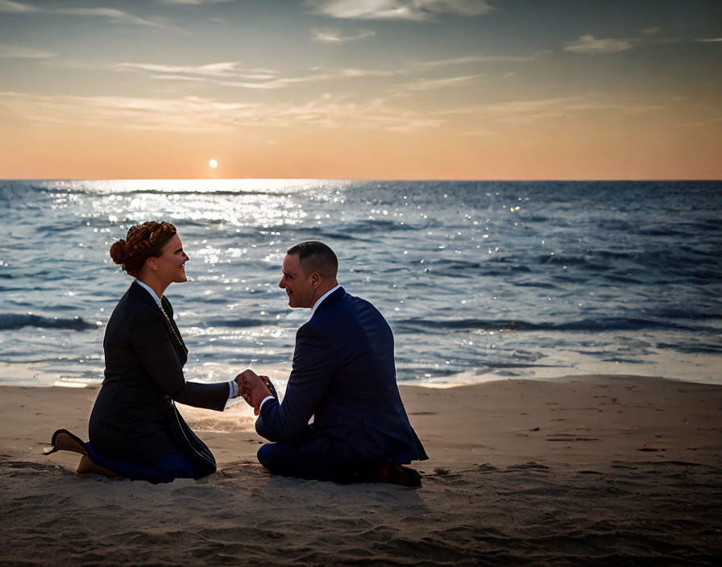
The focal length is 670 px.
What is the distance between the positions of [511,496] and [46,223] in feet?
121

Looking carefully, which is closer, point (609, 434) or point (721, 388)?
point (609, 434)

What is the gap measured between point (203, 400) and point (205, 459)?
384 millimetres

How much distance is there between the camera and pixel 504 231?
3522cm

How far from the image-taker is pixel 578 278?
20.5 meters

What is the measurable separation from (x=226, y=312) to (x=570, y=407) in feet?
28.7

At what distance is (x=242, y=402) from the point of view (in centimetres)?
736

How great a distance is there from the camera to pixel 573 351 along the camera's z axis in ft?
35.4

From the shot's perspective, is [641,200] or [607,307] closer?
[607,307]

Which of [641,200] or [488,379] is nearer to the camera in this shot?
[488,379]

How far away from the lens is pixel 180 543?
10.2 ft

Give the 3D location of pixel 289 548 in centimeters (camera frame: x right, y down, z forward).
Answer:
(-33, 122, 307)

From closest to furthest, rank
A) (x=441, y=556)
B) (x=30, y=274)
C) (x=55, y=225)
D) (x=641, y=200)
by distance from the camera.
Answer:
(x=441, y=556)
(x=30, y=274)
(x=55, y=225)
(x=641, y=200)

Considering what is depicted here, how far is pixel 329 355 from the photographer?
3.76 m

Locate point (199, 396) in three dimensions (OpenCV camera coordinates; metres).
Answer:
(-1.01, 0.71, 4.18)

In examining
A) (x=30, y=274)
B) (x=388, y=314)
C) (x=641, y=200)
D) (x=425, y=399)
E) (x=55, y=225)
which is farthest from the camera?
(x=641, y=200)

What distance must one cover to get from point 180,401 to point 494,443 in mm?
2923

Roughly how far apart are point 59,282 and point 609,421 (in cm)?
1557

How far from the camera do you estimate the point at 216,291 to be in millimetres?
16984

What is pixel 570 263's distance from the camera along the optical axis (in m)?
23.5

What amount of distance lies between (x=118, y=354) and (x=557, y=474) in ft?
9.36

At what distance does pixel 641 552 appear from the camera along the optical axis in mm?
3068

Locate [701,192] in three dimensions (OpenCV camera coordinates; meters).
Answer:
(40.40, -10.76, 79.31)
